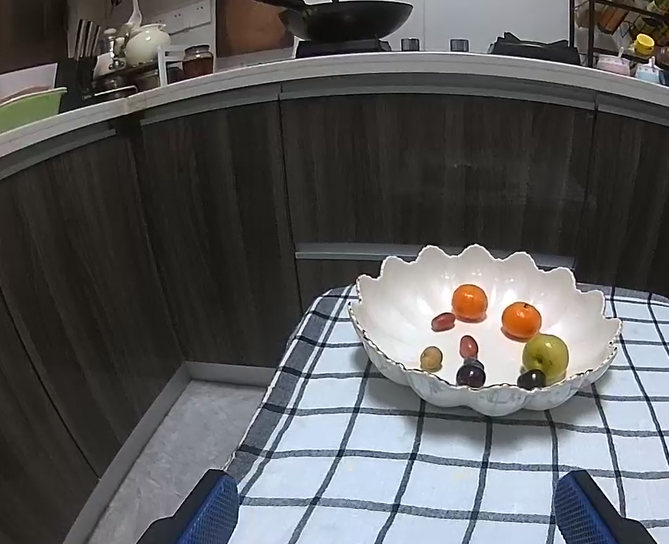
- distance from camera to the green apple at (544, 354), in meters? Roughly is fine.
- 0.37 m.
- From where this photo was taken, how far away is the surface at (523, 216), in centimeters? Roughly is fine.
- 78 cm.
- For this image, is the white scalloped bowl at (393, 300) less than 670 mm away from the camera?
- Yes.
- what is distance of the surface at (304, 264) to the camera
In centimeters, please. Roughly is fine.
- 95 cm.
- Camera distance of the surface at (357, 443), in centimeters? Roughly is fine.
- 35 cm.
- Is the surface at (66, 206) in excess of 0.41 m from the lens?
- Yes.
